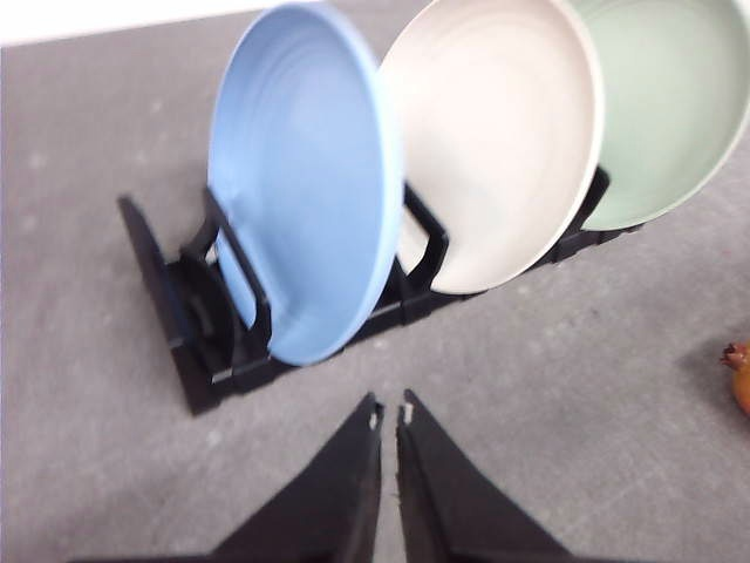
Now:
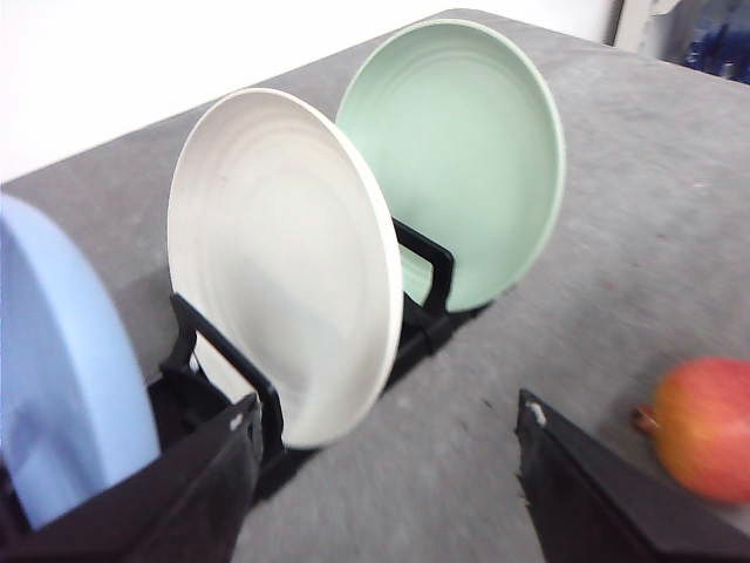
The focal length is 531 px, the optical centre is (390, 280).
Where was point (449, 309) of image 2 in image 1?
[583, 227]
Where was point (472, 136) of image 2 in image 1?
[658, 77]
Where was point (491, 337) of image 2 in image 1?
[609, 262]
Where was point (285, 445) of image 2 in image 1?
[431, 286]
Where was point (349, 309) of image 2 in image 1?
[521, 191]
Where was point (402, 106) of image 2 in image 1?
[597, 34]
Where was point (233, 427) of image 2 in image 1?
on the gripper
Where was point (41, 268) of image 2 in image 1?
[371, 68]
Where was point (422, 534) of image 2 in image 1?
[523, 385]
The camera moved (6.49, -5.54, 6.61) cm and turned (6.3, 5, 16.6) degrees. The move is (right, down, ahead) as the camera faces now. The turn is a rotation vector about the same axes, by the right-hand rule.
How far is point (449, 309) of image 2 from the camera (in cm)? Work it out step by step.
Same point in image 1: (583, 227)
Lens distortion: small
With the camera's turn undone = (583, 227) rotated by (-6.3, -5, -16.6) degrees = (517, 241)
Parallax in x = 517 - 449 = 68 px
Pixels from centre = 517 - 390 = 127 px
Depth = (focal length * move right - pixels from centre * move ahead) / parallax = (531 * 6.49 - 127 * 6.61) / 68 = (3446.19 - 839.47) / 68 = 2606.72 / 68 = 38.3 cm
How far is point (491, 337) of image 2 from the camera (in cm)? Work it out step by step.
Same point in image 1: (609, 262)
Lens distortion: small
With the camera's turn undone = (609, 262) rotated by (-6.3, -5, -16.6) degrees = (551, 266)
Parallax in y = 266 - 337 = -71 px
Pixels from centre = 266 - 280 = -14 px
Depth = (focal length * move down - pixels from centre * move ahead) / parallax = (531 * (-5.54) - (-14) * 6.61) / (-71) = (-2941.74 - (-92.54)) / (-71) = -2849.2 / (-71) = 40.1 cm
